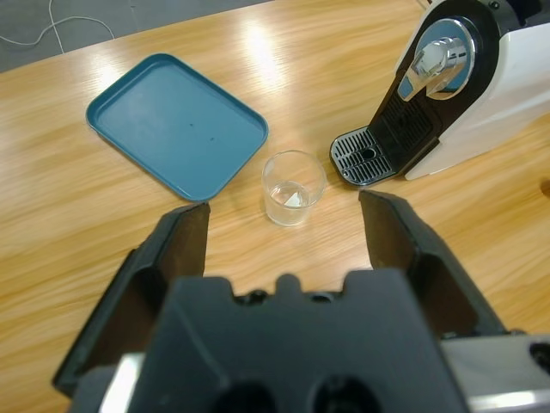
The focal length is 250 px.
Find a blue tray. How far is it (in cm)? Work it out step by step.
Pixel: (174, 122)
Opposite edges: (144, 167), (209, 80)
Size in the image = √((209 - 144)² + (167 - 80)²) = 109 px
True size ≈ 17.3 cm
Depth = focal length · true size / size in the image = 250 · 17.3 / 109 = 39.7 cm
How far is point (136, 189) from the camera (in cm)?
35.2
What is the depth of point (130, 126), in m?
0.378
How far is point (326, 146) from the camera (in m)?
0.390
